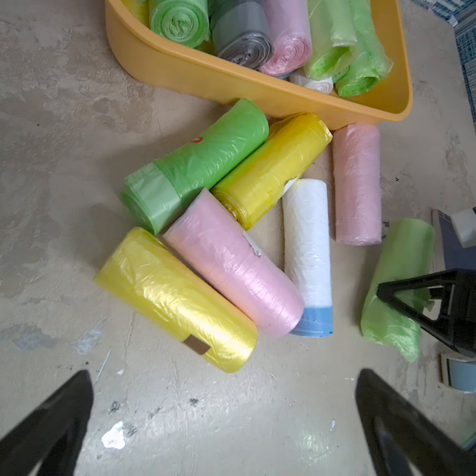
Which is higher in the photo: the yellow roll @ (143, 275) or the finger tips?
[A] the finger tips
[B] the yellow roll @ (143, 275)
B

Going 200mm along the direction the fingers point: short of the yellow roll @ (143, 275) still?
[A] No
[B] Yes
A

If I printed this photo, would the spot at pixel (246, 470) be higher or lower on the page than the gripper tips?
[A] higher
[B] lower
B

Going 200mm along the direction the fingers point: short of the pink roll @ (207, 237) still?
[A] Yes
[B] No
B

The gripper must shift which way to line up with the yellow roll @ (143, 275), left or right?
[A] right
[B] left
B

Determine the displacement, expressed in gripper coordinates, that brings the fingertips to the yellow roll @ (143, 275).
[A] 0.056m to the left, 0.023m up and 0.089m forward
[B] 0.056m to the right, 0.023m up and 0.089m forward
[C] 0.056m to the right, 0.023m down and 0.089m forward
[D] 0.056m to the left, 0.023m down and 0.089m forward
D

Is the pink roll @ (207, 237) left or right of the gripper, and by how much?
0.014m to the left

